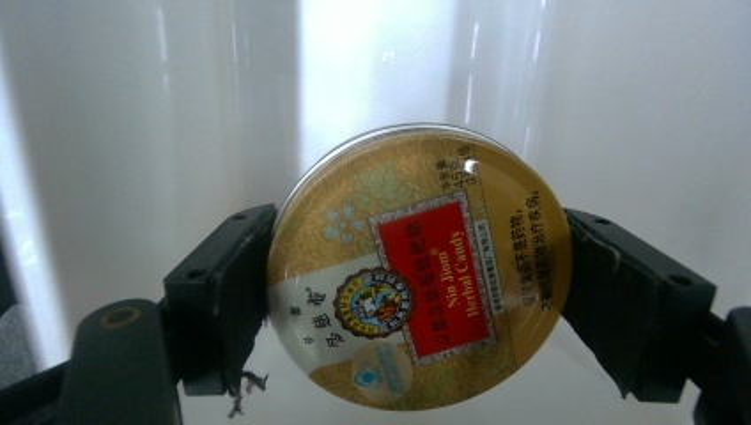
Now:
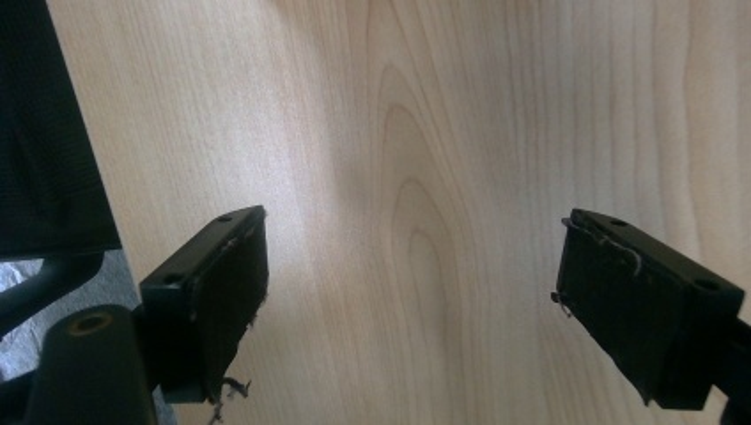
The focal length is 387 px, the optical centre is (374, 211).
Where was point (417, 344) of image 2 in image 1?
out of view
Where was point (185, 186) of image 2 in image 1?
hidden
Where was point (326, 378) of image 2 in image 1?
out of view
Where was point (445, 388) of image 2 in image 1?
out of view
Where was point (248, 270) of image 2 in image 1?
on the gripper
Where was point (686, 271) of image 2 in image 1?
on the gripper
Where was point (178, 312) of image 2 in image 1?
on the gripper
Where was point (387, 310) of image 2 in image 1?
out of view
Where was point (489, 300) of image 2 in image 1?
out of view
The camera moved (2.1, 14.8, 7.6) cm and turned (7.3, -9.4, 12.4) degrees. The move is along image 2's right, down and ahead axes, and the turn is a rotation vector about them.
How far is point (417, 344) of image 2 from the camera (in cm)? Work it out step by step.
Match in image 1: out of view, so can't triangulate
Depth by eye ≈ 17.3 cm
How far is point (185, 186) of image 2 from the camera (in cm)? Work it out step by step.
Match in image 1: hidden, so can't triangulate
Depth by eye ≈ 16.0 cm
